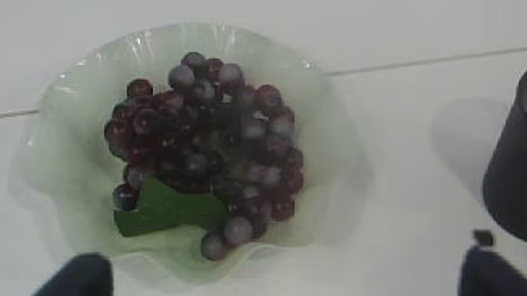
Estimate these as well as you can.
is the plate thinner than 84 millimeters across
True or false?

False.

